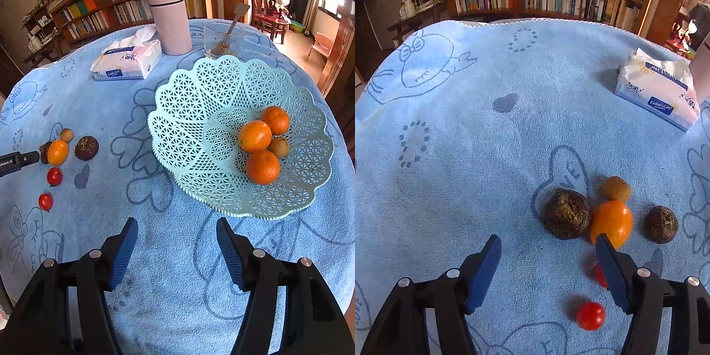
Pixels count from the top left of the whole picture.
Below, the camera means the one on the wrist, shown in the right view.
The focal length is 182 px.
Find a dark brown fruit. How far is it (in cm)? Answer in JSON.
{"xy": [567, 214], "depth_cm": 14.1}
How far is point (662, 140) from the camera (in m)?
0.20
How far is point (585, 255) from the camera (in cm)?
15.5
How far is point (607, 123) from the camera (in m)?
0.20
